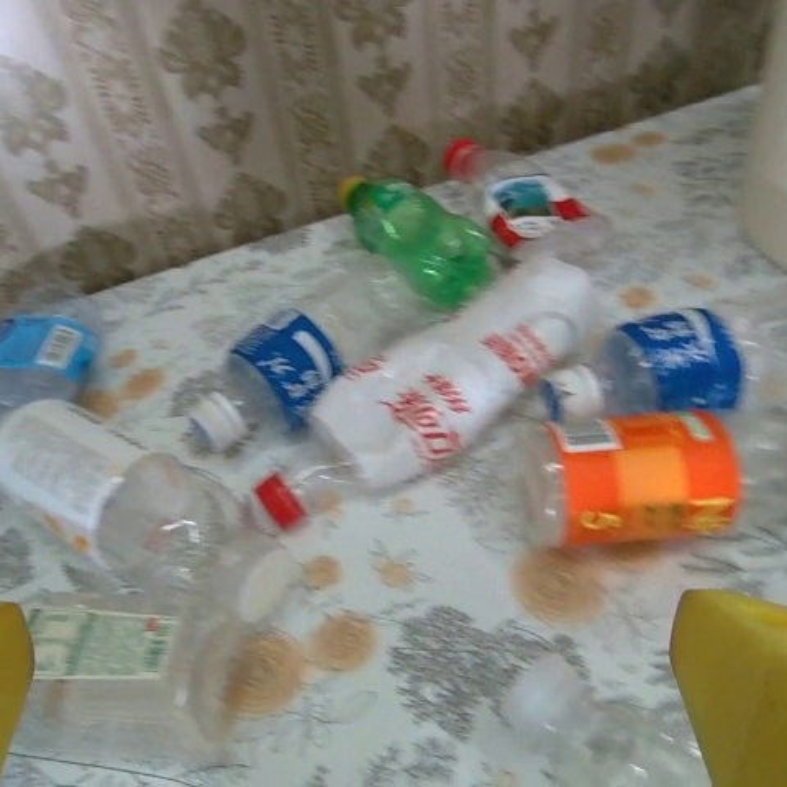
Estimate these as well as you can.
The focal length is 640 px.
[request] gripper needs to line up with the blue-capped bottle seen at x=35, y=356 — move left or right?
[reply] left
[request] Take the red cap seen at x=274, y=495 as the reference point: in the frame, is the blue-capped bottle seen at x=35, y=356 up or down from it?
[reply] up
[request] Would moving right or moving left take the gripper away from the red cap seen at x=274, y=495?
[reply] right
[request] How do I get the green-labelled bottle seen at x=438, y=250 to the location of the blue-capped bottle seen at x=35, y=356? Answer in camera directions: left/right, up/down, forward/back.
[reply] left by 27.5 cm; down by 7.3 cm; back by 0.3 cm
